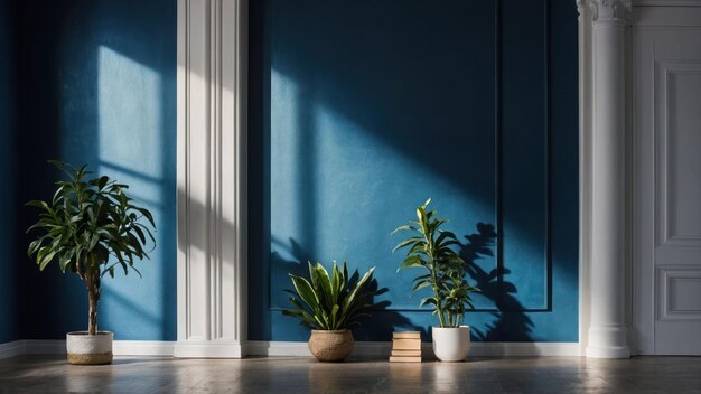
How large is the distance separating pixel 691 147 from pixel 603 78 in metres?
0.79

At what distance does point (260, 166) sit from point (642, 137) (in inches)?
105

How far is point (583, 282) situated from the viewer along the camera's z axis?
702 centimetres

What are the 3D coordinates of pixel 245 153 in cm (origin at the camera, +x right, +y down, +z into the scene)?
(-74, -30, 718)

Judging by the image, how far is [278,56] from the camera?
7.22 m

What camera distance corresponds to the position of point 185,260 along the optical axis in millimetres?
7074

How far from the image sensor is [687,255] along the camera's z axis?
7062 millimetres

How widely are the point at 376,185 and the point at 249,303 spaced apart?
1.23m

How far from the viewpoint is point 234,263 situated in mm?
7039

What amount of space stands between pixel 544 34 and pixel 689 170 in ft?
4.51

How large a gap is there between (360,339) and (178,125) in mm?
1953

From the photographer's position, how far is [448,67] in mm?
7152

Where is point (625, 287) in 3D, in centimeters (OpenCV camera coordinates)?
(190, 62, 706)

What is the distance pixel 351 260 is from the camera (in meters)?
7.14

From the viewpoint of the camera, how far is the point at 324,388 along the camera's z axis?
559cm

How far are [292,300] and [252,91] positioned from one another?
4.93ft

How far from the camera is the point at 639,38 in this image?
7.14 metres

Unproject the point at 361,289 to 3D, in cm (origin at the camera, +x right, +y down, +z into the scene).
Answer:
(7, 63, 699)
